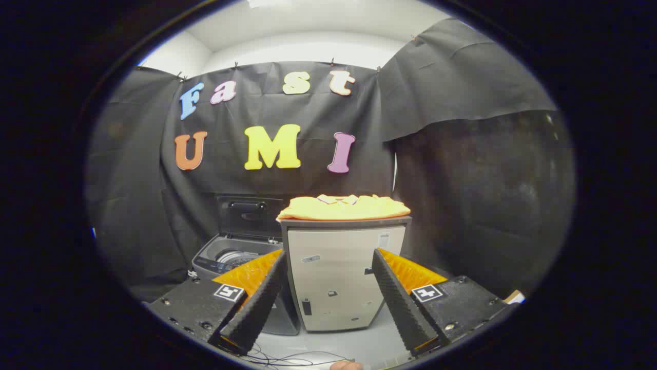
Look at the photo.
Of the two, the point at (345, 77) and the pale cabinet at (342, 277), which one is farther back?
Answer: the point at (345, 77)
Judging by depth only, is the point at (385, 208) nearer to the viewer than the point at (362, 184)?
Answer: yes
dist the point at (209, 129) to the pale cabinet at (342, 277)?
Answer: 1249 mm
Quick check: how far is the point at (385, 208) from the point at (345, 77)?
Answer: 1111 mm
Tell me whether the point at (339, 258) is closer to the camera than the point at (301, 181).
Answer: yes
Determine whether the point at (230, 86) is located at a distance greater than 1500 mm from the camera.
Answer: no
Straight-line distance, the point at (339, 258) to the point at (230, 86)?
Answer: 1355 mm
